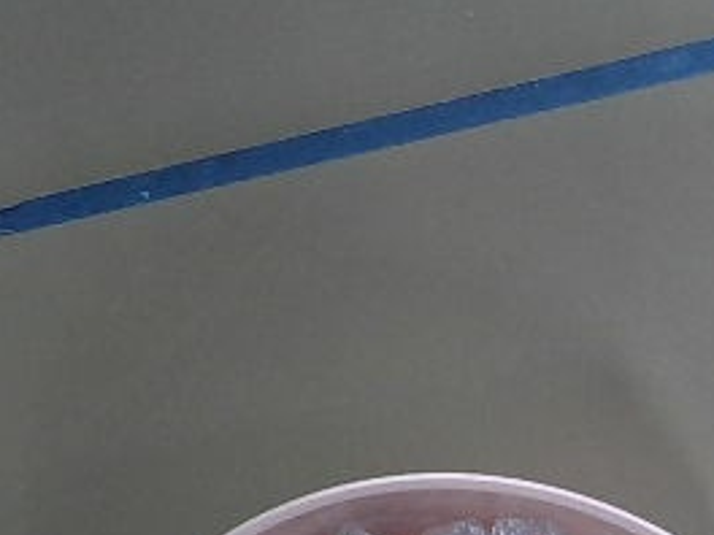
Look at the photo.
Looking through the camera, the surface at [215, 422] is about 39.8 centimeters away.
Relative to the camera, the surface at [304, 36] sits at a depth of 39.8 centimeters.
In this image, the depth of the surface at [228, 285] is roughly 39.9 centimeters.
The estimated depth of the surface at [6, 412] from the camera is 40.3 centimeters.
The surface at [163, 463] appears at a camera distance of 39.9 centimeters.
